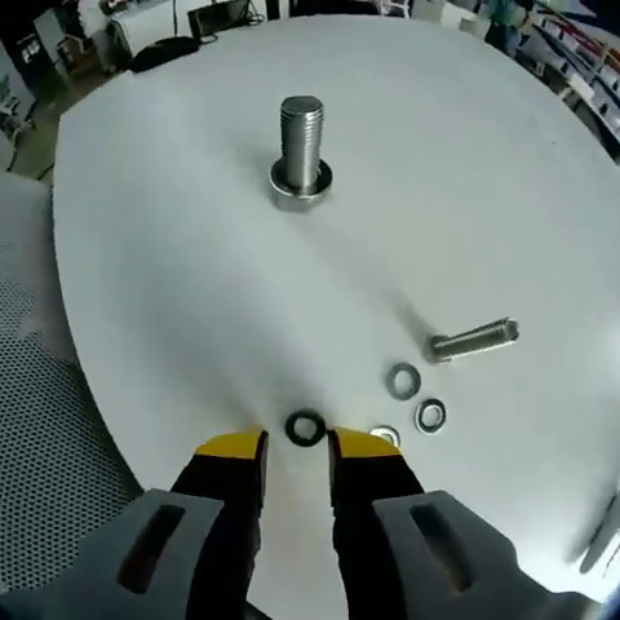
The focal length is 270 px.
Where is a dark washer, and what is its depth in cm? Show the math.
Pixel: (305, 428)
Endpoints: (284, 428), (326, 428)
Span in pixels = 326 - 284 = 42 px
Actual span ≈ 1.9 cm
Depth = focal length · actual span / span in pixels = 270 · 1.9 / 42 = 12.2 cm
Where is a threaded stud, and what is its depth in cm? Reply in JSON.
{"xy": [301, 149], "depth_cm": 11.1}
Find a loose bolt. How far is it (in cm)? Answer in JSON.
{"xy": [477, 340], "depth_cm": 8.7}
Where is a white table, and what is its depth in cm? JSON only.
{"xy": [175, 257], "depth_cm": 14.5}
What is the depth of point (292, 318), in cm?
13.4
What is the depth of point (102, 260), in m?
0.15
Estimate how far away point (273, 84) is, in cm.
19.4
